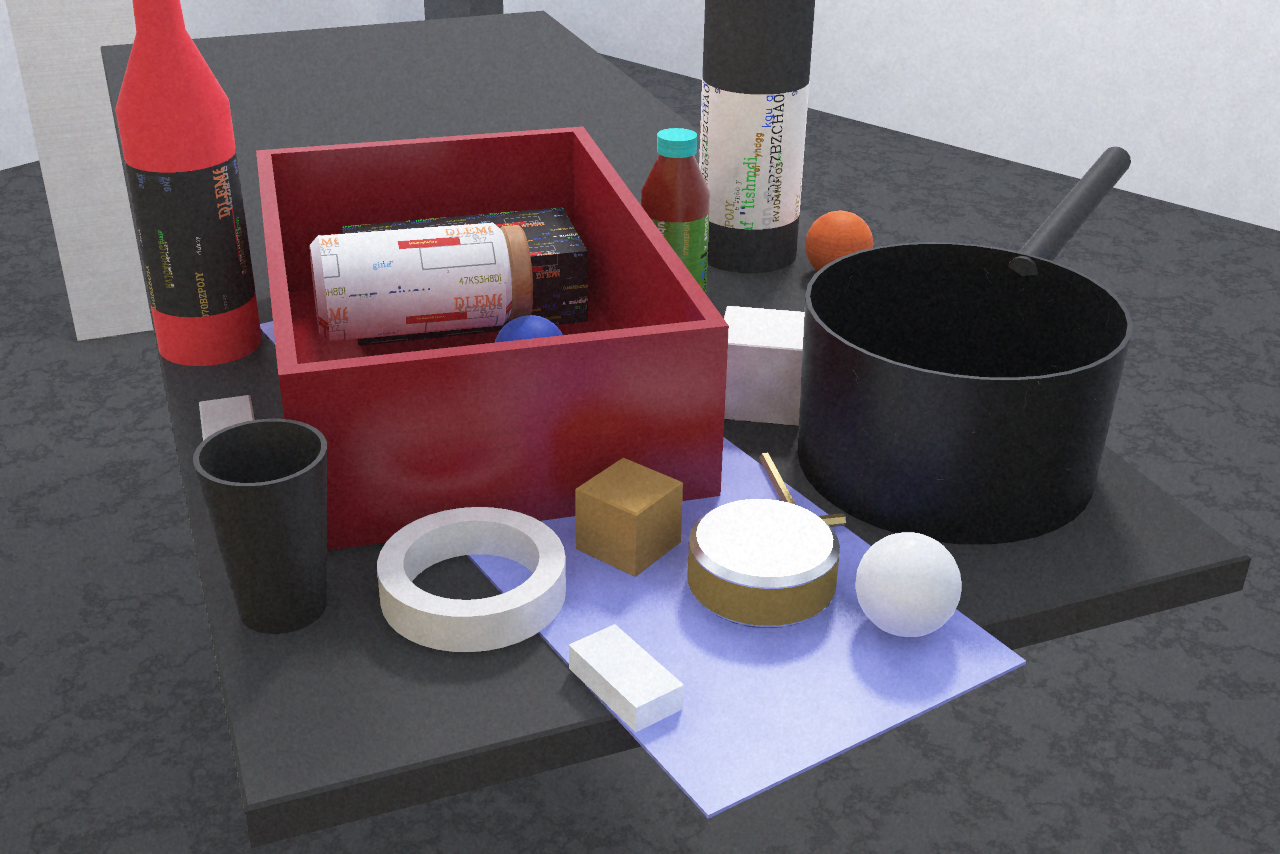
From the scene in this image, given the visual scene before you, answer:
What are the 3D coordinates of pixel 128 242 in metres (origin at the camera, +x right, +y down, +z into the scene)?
(-0.915, -0.330, 2.503)

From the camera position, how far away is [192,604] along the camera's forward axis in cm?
189.2

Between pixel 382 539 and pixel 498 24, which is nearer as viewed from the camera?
pixel 382 539

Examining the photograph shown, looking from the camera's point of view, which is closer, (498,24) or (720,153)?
(720,153)

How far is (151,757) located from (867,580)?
1170mm

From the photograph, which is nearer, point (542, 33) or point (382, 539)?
point (382, 539)

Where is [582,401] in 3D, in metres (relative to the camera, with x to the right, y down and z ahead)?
(-0.034, -0.015, 0.827)

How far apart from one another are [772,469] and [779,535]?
119 mm

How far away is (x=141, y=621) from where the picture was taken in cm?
185.9

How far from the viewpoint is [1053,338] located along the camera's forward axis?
0.950 metres

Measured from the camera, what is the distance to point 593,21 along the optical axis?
13.914 ft

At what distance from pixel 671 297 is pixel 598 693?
0.949 ft

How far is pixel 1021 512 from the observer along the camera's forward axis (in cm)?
84.1

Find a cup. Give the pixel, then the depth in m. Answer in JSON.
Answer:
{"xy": [269, 518], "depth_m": 0.721}

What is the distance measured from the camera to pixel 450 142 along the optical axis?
1.111 metres

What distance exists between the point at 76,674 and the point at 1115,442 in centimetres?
160.6

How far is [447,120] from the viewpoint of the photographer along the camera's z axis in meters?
1.541

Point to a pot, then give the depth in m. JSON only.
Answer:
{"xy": [962, 426], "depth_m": 0.807}

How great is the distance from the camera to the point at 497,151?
112.5cm
